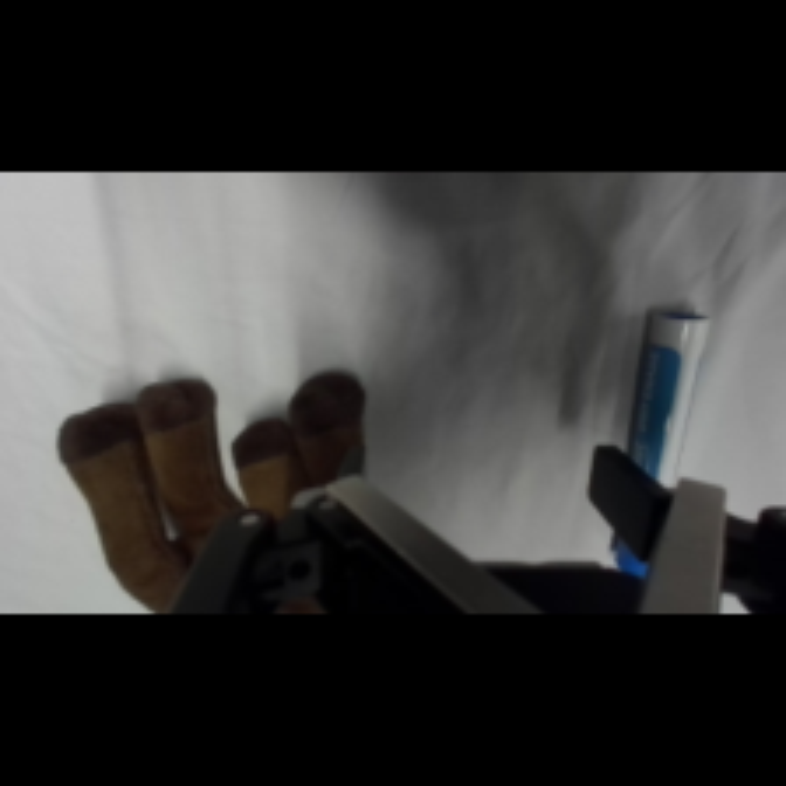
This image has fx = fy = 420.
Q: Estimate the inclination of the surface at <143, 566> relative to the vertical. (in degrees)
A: 72
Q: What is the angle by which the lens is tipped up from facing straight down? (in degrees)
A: 18
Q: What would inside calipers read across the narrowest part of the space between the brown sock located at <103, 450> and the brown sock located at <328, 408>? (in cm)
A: 6.1
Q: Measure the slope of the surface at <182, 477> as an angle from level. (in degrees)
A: 27
